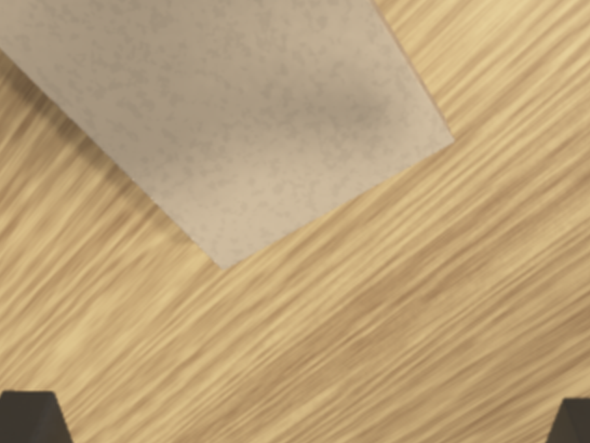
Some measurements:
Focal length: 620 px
measured depth of pixel (255, 309)	32.4 centimetres
sensor-to-pixel (559, 99) distance	25.2 centimetres
pixel (95, 168) depth (from camera)	27.4 centimetres
pixel (255, 226) depth estimate	26.2 centimetres
viewer distance to pixel (121, 19)	21.2 centimetres
pixel (494, 274) depth	30.8 centimetres
lens-to-pixel (412, 216) distance	28.8 centimetres
